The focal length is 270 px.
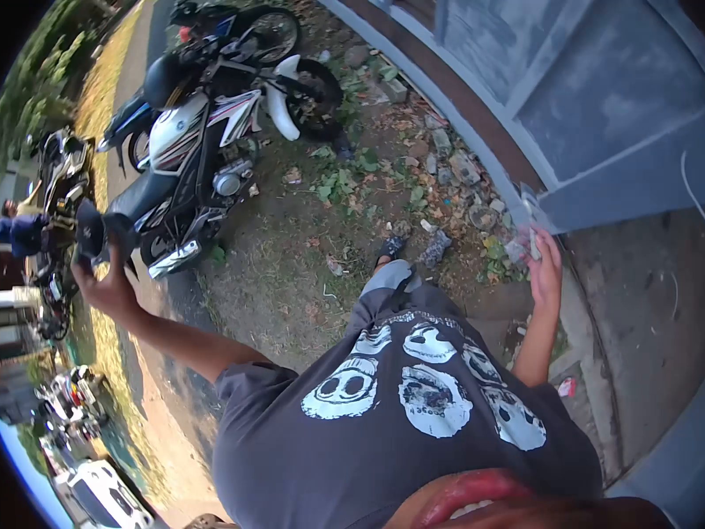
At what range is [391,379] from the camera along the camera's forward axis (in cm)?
26.9

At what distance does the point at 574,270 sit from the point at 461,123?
3.622 ft

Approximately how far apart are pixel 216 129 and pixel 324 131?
725mm

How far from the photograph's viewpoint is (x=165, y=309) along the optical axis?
5.788 feet

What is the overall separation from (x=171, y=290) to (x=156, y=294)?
15.3 cm

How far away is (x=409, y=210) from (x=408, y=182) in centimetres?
16.4

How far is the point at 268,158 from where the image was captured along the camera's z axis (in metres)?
1.650

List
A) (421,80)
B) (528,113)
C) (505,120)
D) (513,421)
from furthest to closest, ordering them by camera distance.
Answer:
(421,80), (505,120), (528,113), (513,421)

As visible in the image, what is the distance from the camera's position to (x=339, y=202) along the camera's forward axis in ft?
5.206

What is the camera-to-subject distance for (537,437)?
0.189m

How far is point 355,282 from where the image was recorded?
1.581 metres

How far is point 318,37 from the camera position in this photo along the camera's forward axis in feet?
5.157

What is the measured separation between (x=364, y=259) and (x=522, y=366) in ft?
3.905

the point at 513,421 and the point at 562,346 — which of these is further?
the point at 562,346

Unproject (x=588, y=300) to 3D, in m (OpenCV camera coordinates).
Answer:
(1.480, 0.234, 1.216)

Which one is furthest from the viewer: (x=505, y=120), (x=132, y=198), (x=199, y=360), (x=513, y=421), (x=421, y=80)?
(x=421, y=80)

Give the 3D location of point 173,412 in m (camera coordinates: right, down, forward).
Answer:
(-1.670, 1.330, 1.791)

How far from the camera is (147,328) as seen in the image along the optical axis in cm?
38.5

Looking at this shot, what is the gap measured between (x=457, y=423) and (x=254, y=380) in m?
0.244

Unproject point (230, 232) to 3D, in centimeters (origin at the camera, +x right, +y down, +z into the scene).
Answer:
(-83.0, -21.0, 169.5)

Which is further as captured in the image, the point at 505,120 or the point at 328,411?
the point at 505,120

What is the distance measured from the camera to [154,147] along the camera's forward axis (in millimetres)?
919
